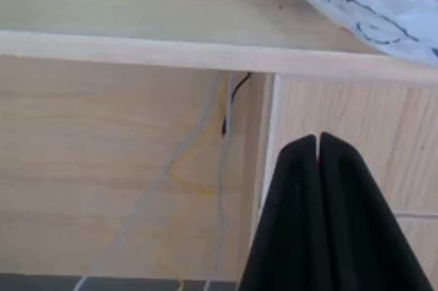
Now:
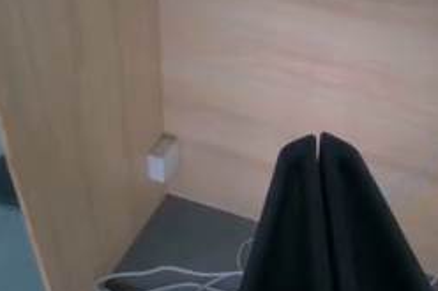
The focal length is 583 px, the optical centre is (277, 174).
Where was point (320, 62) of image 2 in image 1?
[15, 97]
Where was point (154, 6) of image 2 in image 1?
out of view
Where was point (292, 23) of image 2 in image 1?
out of view
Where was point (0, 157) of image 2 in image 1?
out of view
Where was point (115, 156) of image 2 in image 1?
out of view
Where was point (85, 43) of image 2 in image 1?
out of view
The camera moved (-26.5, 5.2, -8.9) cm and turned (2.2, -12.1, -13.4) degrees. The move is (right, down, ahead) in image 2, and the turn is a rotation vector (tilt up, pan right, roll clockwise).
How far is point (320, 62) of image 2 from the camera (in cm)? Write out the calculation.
Match in image 1: (15, 97)
Lens distortion: small
With the camera's turn undone = (15, 97) rotated by (-2.2, 12.1, 13.4) degrees = (172, 83)
Parallax in x = 172 - 320 = -148 px
Pixels from centre = 172 - 277 = -105 px
Depth = (focal length * move right - pixels from centre * move ahead) / parallax = (583 * (-26.5) - (-105) * (-8.9)) / (-148) = (-15449.5 - 934.5) / (-148) = -16384 / (-148) = 110.7 cm
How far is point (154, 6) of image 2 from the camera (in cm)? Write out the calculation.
Match in image 1: out of view, so can't triangulate
Depth ~ 110.5 cm
